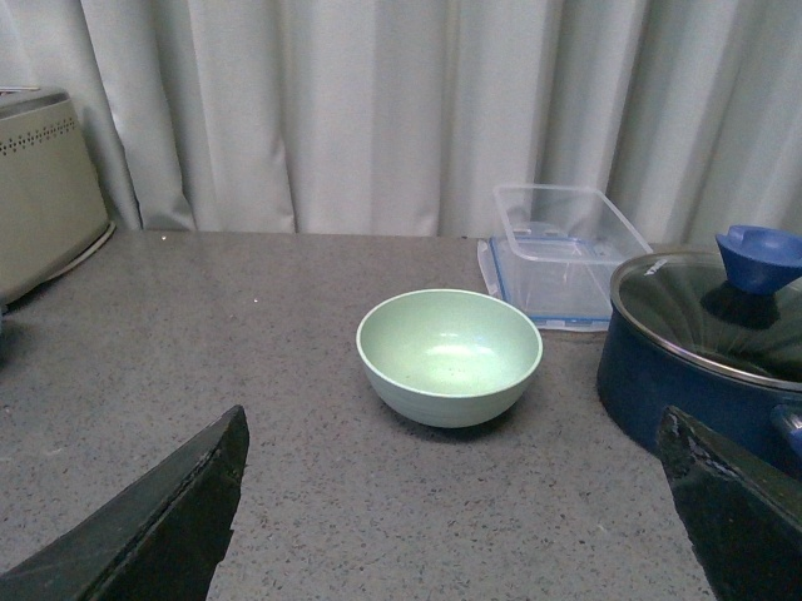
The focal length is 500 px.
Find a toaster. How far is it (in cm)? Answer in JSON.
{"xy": [54, 215], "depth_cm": 57.7}
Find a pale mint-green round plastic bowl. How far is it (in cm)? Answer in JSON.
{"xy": [449, 356], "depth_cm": 43.3}
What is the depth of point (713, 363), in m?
0.293
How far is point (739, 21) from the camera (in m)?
0.555
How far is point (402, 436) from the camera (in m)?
0.370
